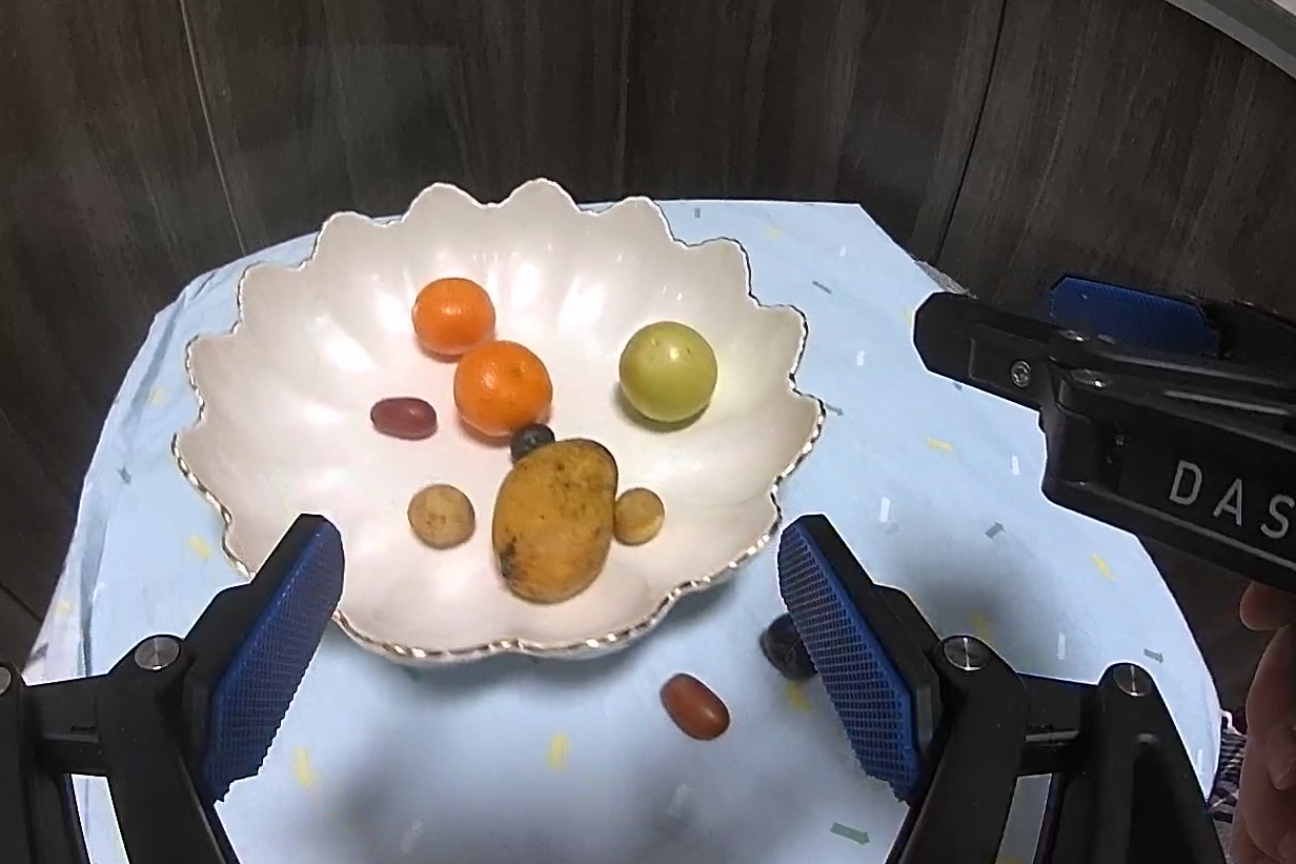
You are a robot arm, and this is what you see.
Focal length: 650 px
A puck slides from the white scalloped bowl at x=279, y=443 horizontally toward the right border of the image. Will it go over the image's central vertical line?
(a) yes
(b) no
a
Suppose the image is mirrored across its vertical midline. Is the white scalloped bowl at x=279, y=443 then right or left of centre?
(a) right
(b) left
a
